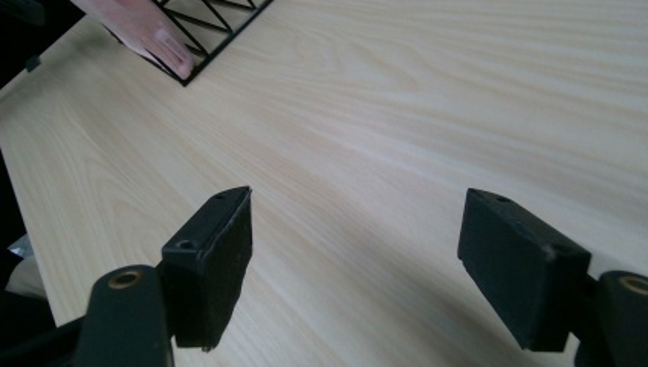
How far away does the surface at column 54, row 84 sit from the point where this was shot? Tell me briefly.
It's roughly 41.3 cm from the lens.
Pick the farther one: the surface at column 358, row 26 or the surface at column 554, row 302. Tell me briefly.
Farther: the surface at column 358, row 26
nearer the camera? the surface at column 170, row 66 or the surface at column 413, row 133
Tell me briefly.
The surface at column 413, row 133.
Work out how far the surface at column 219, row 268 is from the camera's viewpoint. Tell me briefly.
Looks like 7.3 cm.
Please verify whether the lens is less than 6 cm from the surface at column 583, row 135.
nope
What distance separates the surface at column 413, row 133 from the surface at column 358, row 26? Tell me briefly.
Estimated: 10.5 cm.
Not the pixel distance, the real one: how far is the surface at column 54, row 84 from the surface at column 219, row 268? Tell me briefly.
Somewhere around 48.4 cm.
